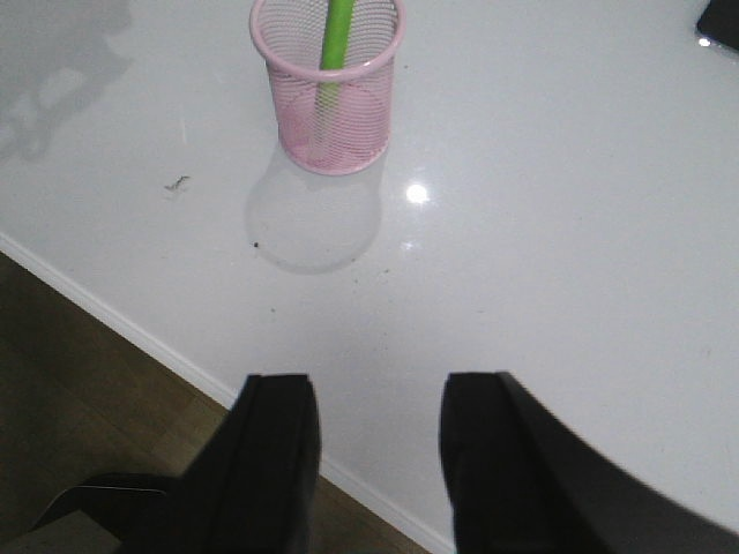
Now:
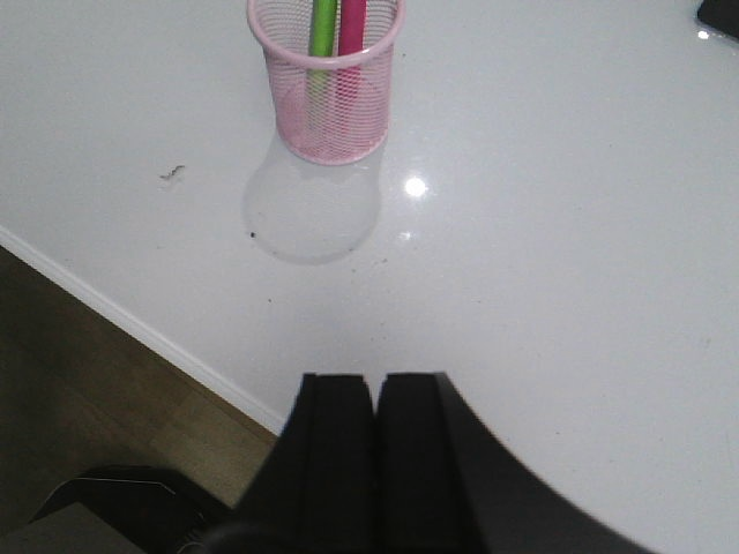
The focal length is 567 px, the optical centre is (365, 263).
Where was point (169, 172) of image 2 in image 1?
[173, 182]
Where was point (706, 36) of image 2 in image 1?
[706, 46]
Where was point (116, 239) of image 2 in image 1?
[119, 249]
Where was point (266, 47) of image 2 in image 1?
[268, 60]
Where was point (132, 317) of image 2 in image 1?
[135, 327]
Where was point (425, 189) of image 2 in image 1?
[427, 200]
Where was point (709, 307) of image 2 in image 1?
[710, 317]
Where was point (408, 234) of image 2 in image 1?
[409, 244]
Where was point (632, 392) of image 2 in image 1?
[633, 402]
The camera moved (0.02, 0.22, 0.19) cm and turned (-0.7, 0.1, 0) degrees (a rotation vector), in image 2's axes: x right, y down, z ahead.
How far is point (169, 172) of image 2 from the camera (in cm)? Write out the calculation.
Same point in image 1: (173, 182)
Lens distortion: small
Without the rotation = (173, 182) rotated by (0.7, -0.1, 0) degrees = (172, 175)
Disparity in x = 172 - 169 = 3 px, too small to triangulate
Estimated depth ≈ 39.4 cm
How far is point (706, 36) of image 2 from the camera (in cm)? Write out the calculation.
Same point in image 1: (706, 46)
Lens distortion: small
Without the rotation = (706, 46) rotated by (0.7, -0.1, 0) degrees = (706, 38)
Disparity in y = 38 - 36 = 2 px, too small to triangulate
Estimated depth ≈ 45.1 cm
